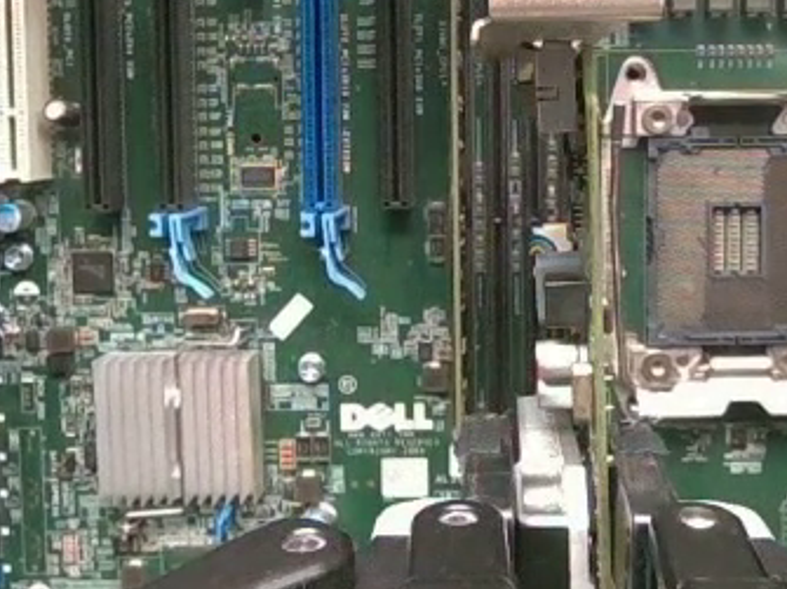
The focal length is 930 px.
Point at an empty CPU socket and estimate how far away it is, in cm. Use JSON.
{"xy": [734, 233], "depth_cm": 26.2}
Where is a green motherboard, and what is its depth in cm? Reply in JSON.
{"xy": [261, 99], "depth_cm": 26.0}
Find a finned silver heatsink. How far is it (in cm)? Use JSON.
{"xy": [179, 423], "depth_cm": 25.8}
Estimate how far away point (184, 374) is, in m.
0.256
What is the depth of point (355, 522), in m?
0.266
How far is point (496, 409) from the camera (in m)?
0.260
